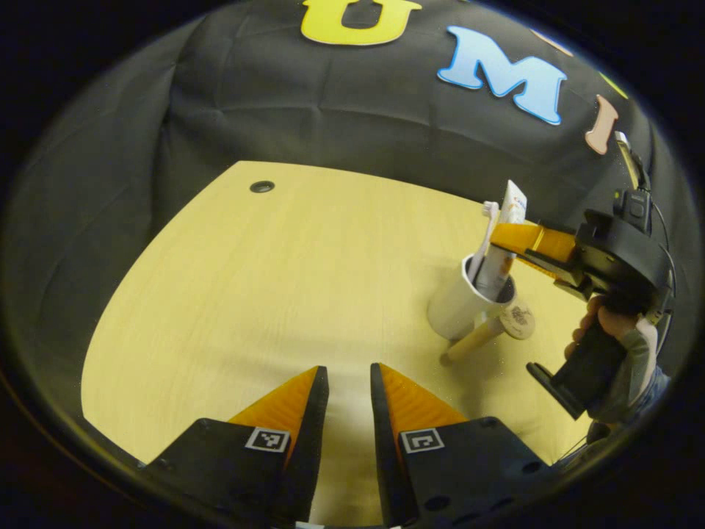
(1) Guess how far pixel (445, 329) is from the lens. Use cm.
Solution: roughly 28.3 cm
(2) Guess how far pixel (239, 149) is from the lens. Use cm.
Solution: roughly 58.9 cm
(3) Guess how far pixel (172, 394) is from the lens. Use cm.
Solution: roughly 17.1 cm
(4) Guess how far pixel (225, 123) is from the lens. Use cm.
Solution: roughly 52.3 cm
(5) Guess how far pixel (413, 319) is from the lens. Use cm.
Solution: roughly 30.6 cm
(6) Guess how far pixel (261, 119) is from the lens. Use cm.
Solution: roughly 52.3 cm
